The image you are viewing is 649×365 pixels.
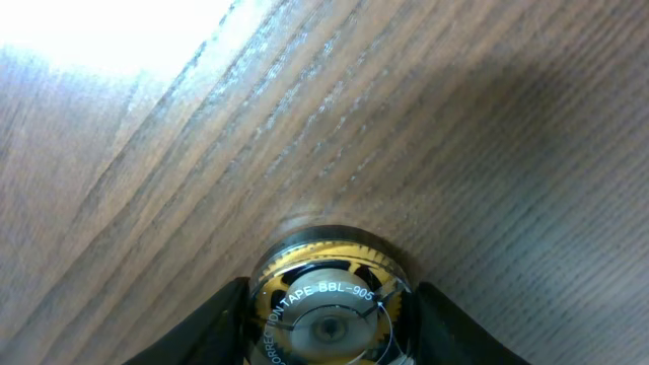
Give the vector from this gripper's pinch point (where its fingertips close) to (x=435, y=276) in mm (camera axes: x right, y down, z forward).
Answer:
(34, -5, 6)

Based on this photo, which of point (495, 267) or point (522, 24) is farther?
point (495, 267)

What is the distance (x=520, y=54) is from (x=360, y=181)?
51 mm

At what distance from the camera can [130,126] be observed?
0.265 feet

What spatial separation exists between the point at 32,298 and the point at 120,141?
0.058 meters

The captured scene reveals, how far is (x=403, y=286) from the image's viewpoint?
3.19 inches

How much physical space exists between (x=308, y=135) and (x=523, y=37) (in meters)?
0.057

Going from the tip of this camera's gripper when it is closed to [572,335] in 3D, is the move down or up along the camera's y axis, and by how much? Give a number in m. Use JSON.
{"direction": "down", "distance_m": 0.019}

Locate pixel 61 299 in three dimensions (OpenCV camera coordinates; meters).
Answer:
(-0.079, 0.035, 0.096)

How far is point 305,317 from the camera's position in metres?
0.078

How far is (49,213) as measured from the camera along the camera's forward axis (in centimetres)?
8.7

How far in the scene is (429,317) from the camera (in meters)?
0.071

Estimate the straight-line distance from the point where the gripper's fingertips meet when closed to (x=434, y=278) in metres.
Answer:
0.035

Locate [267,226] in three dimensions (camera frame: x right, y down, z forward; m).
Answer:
(-0.017, 0.012, 0.092)

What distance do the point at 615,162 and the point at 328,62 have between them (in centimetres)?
8.5

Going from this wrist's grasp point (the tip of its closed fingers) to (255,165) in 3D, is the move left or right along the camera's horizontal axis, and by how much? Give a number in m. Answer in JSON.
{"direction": "left", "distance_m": 0.018}

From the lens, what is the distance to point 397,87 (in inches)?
3.20

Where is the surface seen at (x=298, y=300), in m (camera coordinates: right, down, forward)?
(-0.007, 0.027, 0.077)

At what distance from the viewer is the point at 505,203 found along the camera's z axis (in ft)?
0.308

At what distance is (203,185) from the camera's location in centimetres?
8.7

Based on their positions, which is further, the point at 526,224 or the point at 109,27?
the point at 526,224

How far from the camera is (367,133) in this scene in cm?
8.5

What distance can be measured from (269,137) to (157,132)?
0.091ft
